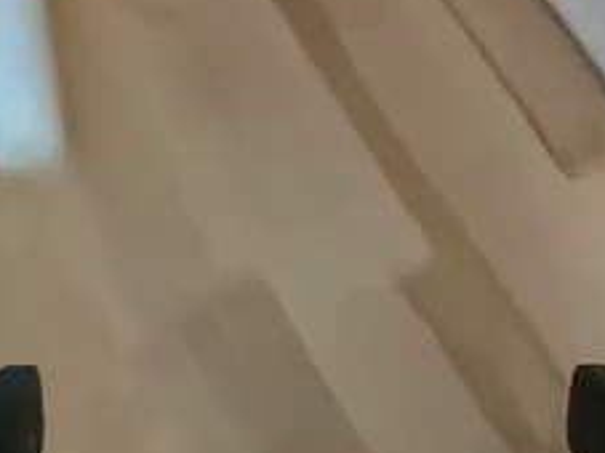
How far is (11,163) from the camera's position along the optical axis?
0.226 metres

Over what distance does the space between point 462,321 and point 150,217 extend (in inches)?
3.49

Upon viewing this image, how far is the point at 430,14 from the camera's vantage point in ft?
0.850

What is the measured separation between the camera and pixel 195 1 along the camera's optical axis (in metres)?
0.258

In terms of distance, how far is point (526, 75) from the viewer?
0.254 m

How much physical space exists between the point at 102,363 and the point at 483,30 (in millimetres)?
144

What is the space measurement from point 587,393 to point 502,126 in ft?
0.502

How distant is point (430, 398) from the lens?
0.226 meters

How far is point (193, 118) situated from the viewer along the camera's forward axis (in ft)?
0.810

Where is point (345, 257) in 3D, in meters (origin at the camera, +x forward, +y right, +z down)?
(0.236, 0.011, 0.009)

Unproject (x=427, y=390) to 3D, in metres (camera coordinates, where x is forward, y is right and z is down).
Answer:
(0.227, 0.032, 0.043)

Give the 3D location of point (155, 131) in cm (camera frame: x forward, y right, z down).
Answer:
(24.5, -4.2, -2.7)

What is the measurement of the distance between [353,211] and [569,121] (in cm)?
6.7

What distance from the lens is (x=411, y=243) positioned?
238 mm

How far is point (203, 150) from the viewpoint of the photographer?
0.800 ft

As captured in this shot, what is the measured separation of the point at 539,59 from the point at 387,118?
48 millimetres

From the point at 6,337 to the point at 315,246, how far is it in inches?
3.40

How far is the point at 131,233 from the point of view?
0.236 m
